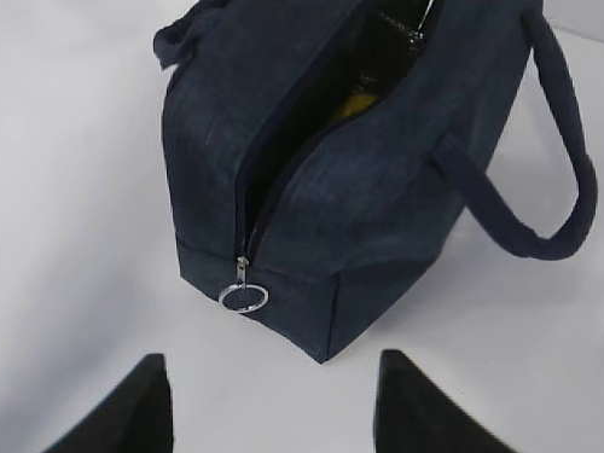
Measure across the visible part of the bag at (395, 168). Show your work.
Real size ≈ 23.2 cm
Edge pixels: (169, 190), (585, 151)
Size in the image = √((585 - 169)² + (190 - 151)²) = 418 px
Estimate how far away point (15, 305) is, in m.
0.45
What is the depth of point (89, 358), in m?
0.42
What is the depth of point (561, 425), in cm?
35.9
